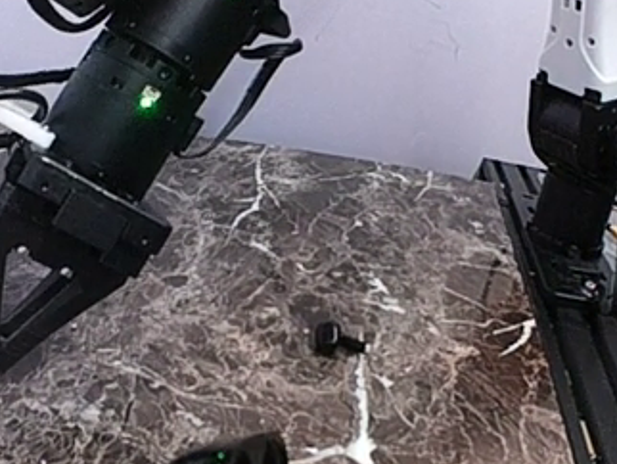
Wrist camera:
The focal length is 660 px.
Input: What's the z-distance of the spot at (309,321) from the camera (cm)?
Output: Roughly 39.5 centimetres.
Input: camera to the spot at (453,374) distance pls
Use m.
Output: Roughly 0.363 metres.
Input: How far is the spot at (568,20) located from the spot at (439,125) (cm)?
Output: Roughly 31.8 centimetres.
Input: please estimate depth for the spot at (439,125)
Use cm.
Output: Roughly 73.5 centimetres.
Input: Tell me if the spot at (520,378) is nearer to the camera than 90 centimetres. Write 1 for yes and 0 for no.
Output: 1
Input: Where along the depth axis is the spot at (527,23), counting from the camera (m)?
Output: Roughly 0.669 metres.
